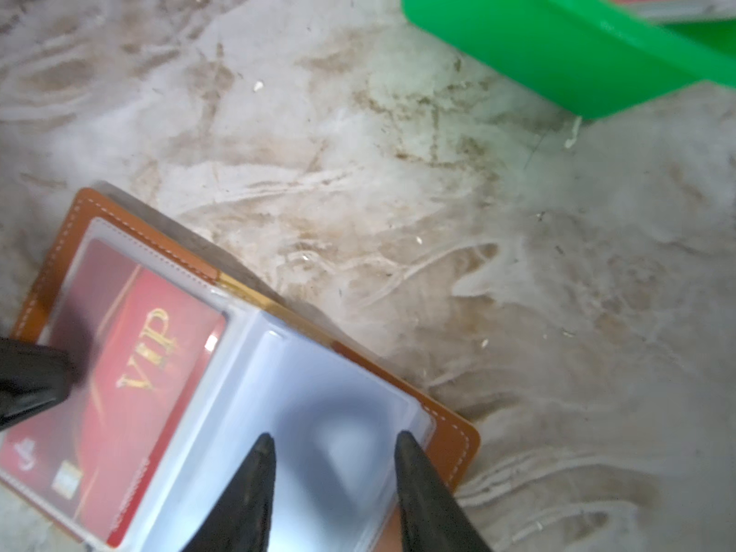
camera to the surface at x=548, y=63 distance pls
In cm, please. 9.6
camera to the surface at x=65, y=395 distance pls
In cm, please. 9.3
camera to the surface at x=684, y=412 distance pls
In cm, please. 11.7
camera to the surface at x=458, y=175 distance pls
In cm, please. 11.1
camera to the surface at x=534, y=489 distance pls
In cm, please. 11.4
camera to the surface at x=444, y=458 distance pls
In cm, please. 10.7
